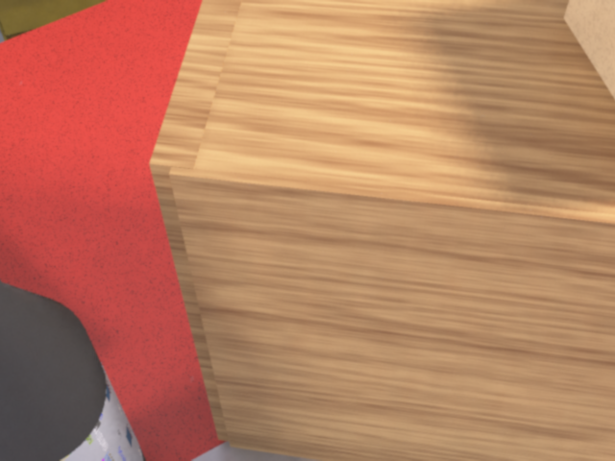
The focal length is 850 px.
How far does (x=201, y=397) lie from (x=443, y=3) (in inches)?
12.65

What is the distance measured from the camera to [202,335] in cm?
43.9

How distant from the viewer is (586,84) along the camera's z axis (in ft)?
1.14

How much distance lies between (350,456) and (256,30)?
289 millimetres

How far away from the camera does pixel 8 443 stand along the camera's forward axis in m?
0.36

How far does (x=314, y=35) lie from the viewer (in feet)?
1.20

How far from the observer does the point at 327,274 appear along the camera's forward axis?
365 millimetres

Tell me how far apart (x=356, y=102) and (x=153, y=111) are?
1.369 ft

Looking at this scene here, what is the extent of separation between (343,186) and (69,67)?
51.4cm

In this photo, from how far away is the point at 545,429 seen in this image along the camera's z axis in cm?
46.0

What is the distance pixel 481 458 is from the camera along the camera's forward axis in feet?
1.66

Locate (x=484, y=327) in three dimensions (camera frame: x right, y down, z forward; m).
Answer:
(0.079, 0.043, 0.382)

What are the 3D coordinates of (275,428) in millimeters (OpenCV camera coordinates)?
(-20, 121, 519)

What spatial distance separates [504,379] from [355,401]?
8.8cm

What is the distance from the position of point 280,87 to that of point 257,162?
0.132ft

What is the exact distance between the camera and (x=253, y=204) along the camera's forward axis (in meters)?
0.33

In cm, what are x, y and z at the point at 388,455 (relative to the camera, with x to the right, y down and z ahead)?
(5.0, 13.8, 52.6)

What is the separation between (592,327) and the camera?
0.37 meters
